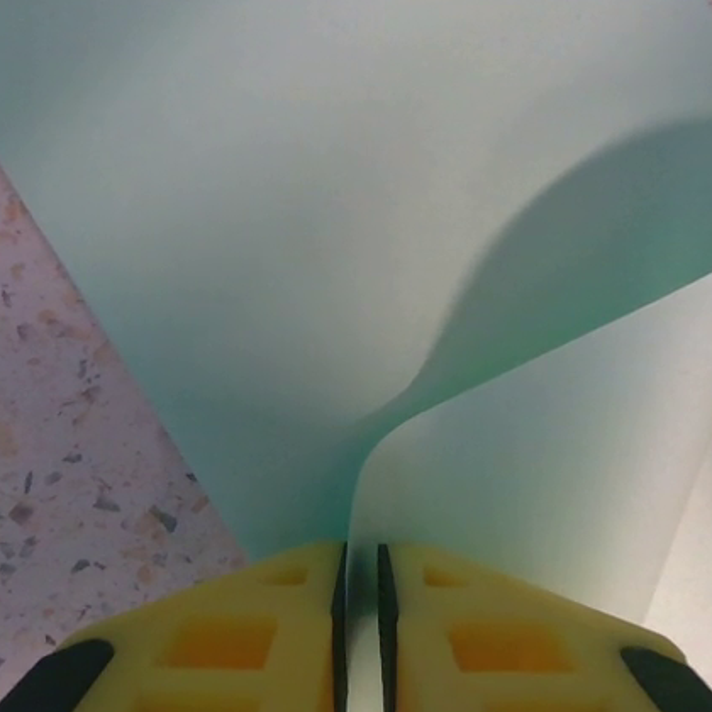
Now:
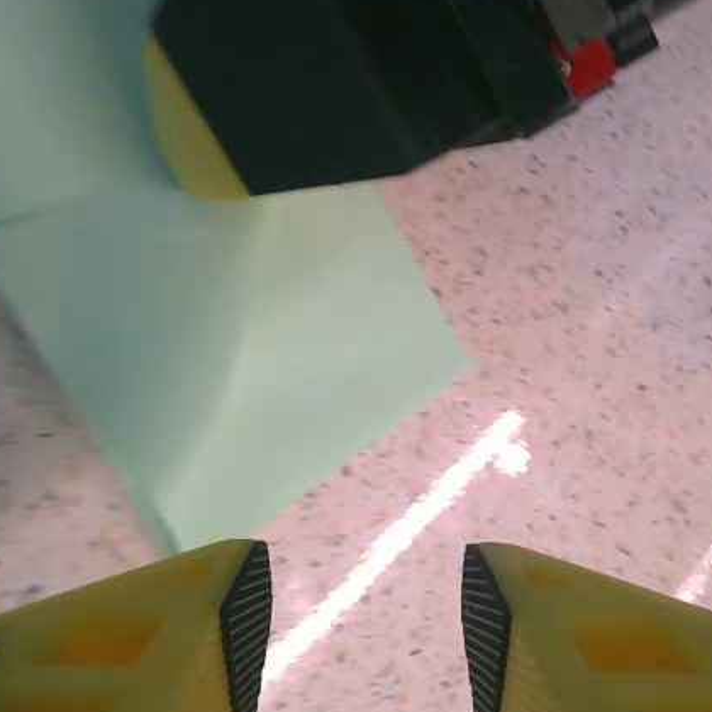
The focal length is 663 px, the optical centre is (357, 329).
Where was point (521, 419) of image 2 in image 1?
out of view
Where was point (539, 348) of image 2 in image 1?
out of view
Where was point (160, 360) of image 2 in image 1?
hidden
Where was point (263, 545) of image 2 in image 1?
on the gripper
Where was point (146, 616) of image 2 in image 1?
on the gripper
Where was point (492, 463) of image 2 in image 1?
out of view
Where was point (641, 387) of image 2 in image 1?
out of view
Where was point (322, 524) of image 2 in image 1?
out of view
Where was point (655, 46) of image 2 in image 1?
moved
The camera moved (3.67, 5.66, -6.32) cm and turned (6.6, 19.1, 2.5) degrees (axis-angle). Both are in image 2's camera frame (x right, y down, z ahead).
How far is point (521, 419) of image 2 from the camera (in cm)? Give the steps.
Same point in image 1: out of view, so can't triangulate
Depth ~ 19.8 cm
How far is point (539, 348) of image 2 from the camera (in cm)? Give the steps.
Same point in image 1: out of view, so can't triangulate
Depth ~ 20.1 cm
